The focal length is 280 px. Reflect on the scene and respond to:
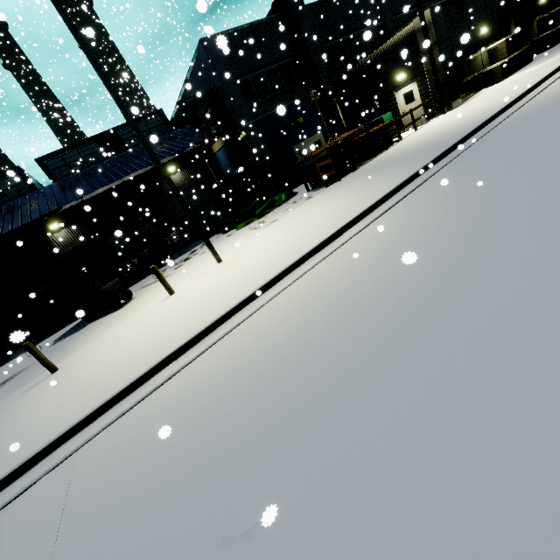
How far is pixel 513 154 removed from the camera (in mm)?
6758

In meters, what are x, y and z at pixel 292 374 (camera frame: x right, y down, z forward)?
(0.17, 1.27, 3.79)

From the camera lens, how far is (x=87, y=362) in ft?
25.5

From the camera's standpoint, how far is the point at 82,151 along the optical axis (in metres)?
22.9

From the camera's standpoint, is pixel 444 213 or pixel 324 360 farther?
pixel 444 213

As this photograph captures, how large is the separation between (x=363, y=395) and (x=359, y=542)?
47.9 inches

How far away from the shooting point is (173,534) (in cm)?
267

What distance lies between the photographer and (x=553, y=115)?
7824 mm

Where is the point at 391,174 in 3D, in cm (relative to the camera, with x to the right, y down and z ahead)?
(384, -363, 963)

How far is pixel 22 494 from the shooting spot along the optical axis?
4387mm

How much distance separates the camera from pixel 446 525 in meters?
1.85

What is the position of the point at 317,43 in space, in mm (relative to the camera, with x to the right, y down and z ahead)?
(2511, -15982, 18906)

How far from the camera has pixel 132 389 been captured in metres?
5.37

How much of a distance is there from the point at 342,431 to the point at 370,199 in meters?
6.94

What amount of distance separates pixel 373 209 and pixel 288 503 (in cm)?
712

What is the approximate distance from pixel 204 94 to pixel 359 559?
2443 cm

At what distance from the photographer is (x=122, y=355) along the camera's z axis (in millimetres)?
6840

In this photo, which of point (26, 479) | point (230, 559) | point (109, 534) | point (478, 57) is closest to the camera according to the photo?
point (230, 559)

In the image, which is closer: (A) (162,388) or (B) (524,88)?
(A) (162,388)

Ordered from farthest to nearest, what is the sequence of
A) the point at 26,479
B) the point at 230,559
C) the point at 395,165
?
the point at 395,165 > the point at 26,479 > the point at 230,559

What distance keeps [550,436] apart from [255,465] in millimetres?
2475

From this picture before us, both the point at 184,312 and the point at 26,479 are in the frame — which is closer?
the point at 26,479

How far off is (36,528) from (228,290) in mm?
5045
